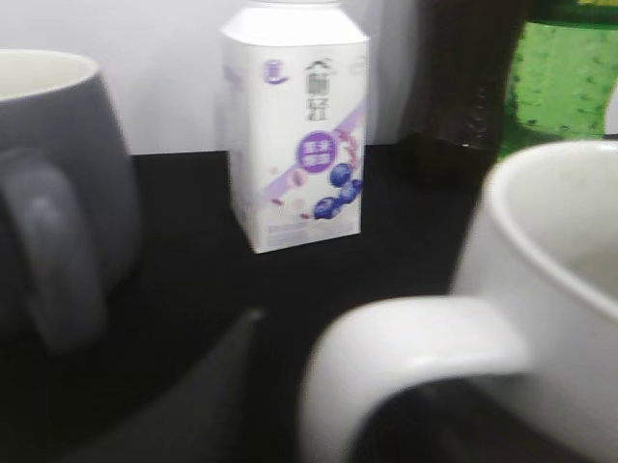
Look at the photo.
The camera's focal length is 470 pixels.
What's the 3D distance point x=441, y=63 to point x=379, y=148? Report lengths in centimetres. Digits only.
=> 8.9
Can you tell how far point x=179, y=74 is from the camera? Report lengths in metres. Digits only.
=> 0.300
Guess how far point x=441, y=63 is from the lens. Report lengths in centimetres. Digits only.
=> 25.9
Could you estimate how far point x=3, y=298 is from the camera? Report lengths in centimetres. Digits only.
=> 15.2
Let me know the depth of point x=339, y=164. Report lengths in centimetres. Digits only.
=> 21.3
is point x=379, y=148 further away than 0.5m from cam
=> No
